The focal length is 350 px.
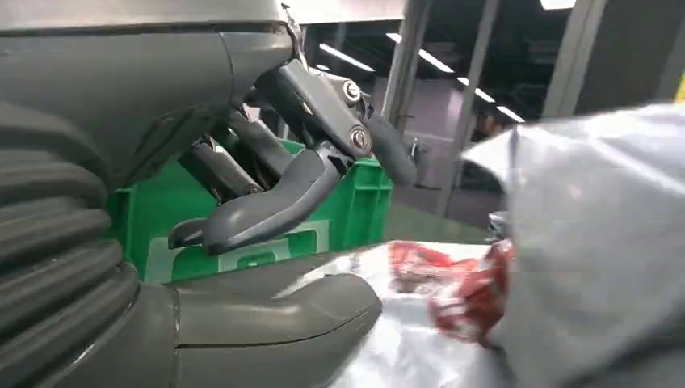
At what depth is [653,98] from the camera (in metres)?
0.252

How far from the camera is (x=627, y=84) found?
0.264 meters

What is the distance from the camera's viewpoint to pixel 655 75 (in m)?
0.253

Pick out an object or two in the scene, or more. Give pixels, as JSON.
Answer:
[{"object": "parcel", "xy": [582, 243]}]

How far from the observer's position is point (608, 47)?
10.81 inches

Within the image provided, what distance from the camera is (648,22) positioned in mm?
259

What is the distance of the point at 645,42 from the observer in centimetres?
25.9

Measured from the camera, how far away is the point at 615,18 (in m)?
0.273

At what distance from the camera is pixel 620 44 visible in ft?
0.884
